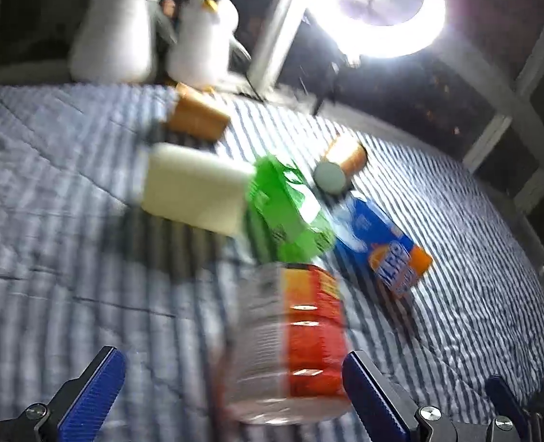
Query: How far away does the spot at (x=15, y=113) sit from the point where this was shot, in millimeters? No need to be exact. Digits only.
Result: 320
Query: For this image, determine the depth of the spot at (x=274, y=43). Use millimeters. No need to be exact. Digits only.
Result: 585
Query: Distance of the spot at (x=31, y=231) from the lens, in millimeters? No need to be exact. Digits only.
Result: 214
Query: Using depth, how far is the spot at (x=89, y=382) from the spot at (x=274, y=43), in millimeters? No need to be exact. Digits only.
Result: 690
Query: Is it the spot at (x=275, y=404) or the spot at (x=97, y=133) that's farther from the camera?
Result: spot at (x=97, y=133)
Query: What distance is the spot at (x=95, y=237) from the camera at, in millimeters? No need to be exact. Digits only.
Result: 240
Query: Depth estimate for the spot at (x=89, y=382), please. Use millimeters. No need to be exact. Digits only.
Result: 72
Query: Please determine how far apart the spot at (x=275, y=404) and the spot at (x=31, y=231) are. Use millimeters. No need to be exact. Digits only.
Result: 262
